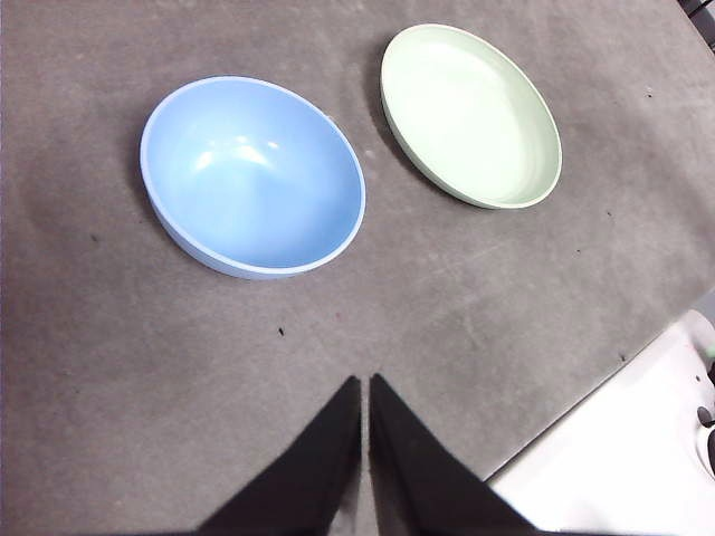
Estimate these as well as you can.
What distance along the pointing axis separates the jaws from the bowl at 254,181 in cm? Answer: 24.6 centimeters
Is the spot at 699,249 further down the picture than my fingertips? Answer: no
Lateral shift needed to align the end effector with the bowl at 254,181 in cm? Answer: 7.9 centimeters left
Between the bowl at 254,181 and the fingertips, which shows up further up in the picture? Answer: the bowl at 254,181
